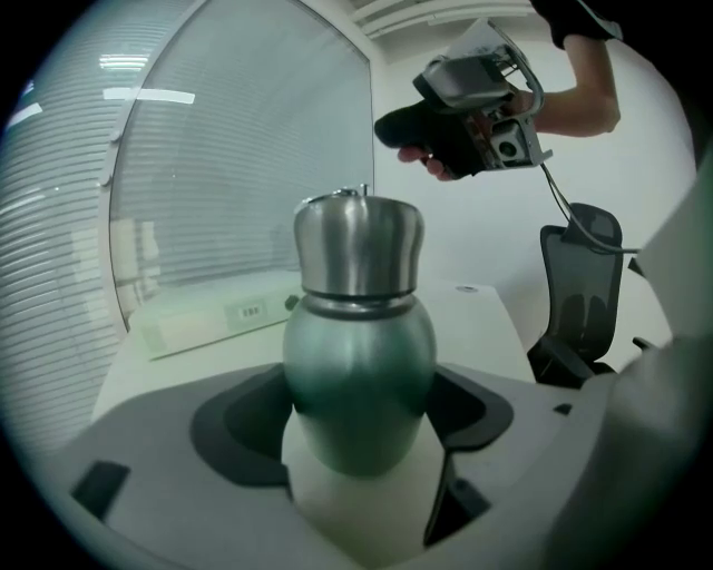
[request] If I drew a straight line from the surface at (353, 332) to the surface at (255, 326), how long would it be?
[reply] Approx. 9.2in.
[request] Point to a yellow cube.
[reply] Yellow cube not visible.
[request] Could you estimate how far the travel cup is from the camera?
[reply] Approx. 2.7in.
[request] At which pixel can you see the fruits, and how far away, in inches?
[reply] Not in view.
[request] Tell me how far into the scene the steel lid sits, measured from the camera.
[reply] Approx. 2.6in.
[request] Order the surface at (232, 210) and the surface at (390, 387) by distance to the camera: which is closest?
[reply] The surface at (390, 387).
